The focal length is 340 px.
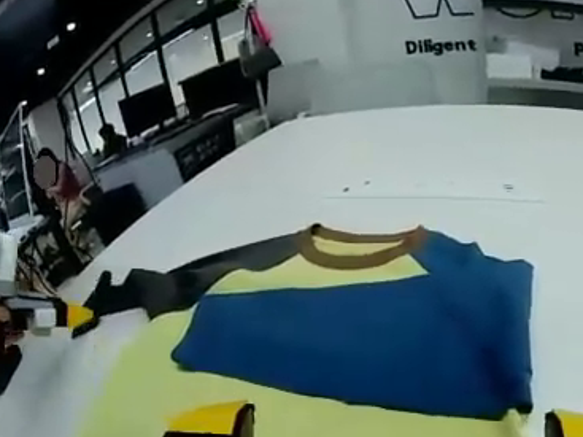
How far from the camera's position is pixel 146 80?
4161mm

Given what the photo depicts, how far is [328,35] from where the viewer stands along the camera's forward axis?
2.237 m

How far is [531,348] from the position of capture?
172mm

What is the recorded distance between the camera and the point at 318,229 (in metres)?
0.395

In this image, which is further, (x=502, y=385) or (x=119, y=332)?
(x=119, y=332)

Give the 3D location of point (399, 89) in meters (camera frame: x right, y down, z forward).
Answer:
(0.336, -0.442, 1.030)

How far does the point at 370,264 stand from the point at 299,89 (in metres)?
2.181

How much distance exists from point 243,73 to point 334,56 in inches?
28.46

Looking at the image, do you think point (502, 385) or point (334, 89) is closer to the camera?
point (502, 385)

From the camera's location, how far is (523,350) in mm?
161

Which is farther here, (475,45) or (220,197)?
(475,45)

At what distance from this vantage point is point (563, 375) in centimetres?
14.3

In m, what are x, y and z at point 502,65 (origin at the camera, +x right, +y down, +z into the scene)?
(1.123, -0.935, 1.506)

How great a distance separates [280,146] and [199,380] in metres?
0.671

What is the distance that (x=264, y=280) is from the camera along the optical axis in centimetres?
33.6

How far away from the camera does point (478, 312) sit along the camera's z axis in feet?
0.686

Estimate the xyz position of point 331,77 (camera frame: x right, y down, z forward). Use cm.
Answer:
(11.4, -50.8, 112.8)

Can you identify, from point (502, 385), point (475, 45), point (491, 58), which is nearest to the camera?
point (502, 385)

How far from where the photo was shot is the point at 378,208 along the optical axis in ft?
1.350

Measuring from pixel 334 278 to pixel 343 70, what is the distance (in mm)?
991

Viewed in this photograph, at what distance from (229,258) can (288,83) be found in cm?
216.1

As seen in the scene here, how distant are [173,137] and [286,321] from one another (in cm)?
209.5

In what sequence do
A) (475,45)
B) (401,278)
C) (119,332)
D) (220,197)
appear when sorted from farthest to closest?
1. (475,45)
2. (220,197)
3. (119,332)
4. (401,278)
